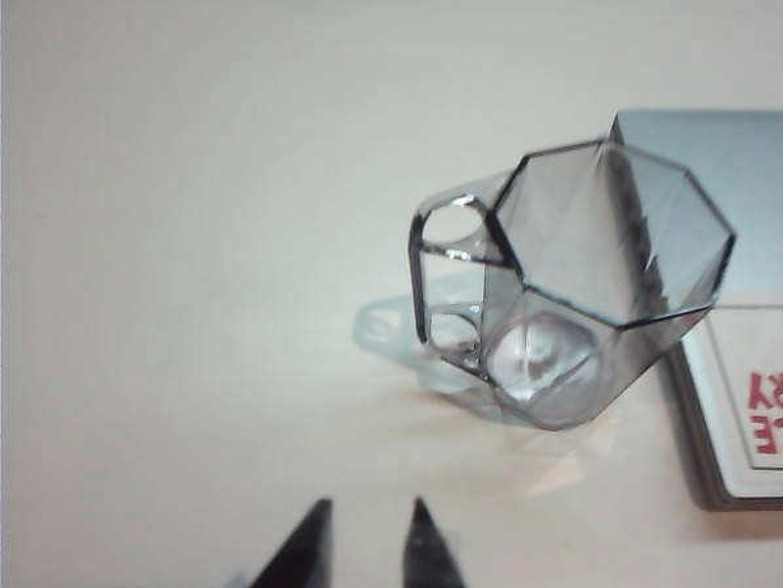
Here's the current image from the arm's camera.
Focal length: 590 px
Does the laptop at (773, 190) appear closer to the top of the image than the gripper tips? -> yes
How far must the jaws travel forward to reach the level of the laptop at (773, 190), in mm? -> 247
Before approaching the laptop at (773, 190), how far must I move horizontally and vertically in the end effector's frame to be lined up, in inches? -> 7.6 to the right; 1.3 down
